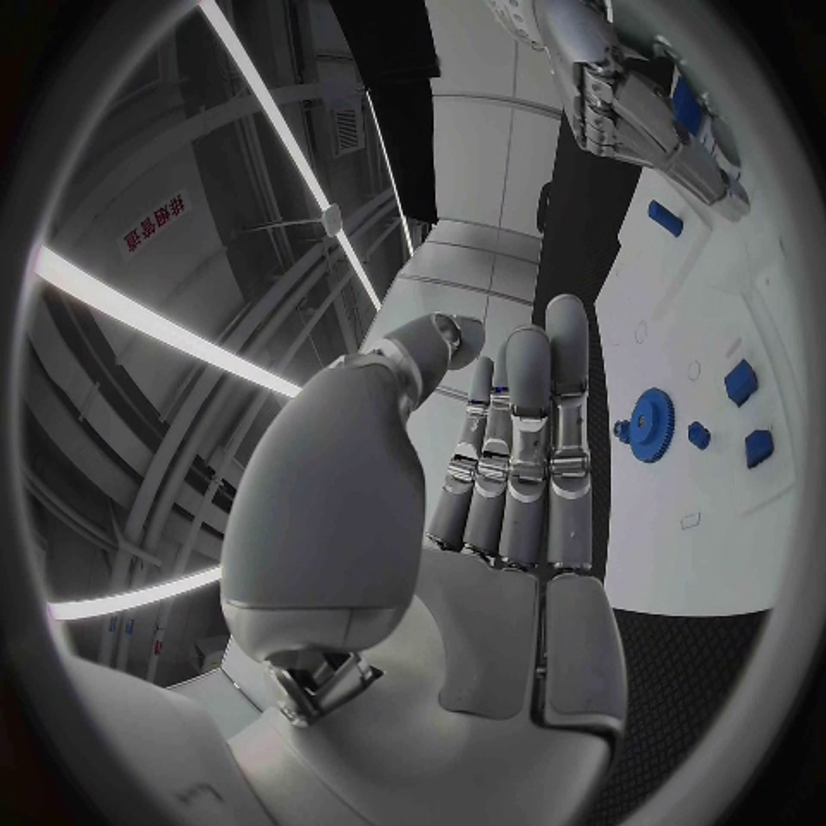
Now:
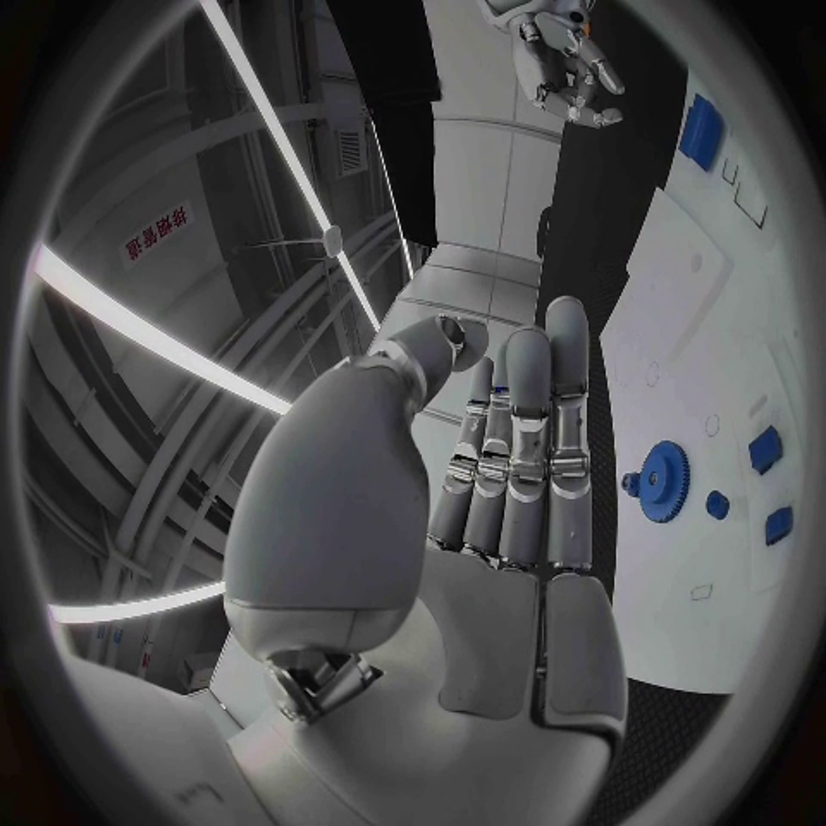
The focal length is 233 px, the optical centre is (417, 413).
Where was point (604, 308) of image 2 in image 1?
[598, 277]
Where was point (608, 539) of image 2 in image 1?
[602, 486]
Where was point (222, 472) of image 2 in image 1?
[228, 455]
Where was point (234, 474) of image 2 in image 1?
[240, 456]
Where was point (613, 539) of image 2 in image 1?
[607, 486]
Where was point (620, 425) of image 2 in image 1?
[612, 382]
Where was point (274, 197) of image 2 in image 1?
[271, 179]
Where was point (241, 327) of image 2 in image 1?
[242, 311]
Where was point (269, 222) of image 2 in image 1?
[267, 205]
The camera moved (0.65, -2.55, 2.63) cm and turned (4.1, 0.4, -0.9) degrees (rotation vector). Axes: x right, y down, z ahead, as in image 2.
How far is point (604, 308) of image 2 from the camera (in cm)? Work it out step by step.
Same point in image 1: (598, 277)
Lens distortion: too large to triangulate
Depth ≈ 33.2 cm
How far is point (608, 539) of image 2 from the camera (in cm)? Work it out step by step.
Same point in image 1: (602, 486)
Lens distortion: too large to triangulate
Depth ≈ 21.4 cm
